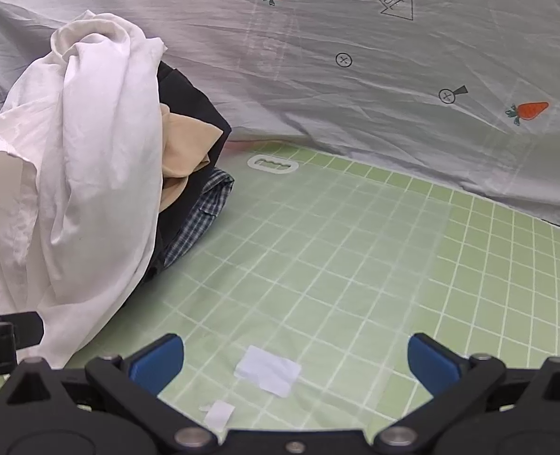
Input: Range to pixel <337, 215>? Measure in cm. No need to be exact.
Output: 52 cm.
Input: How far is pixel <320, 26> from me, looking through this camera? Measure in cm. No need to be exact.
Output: 56 cm.
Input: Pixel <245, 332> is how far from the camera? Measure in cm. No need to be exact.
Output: 36 cm.
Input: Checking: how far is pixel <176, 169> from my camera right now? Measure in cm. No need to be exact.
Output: 41 cm.
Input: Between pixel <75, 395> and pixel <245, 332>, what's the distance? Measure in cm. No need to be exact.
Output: 30 cm.
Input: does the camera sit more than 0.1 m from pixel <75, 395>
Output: No.
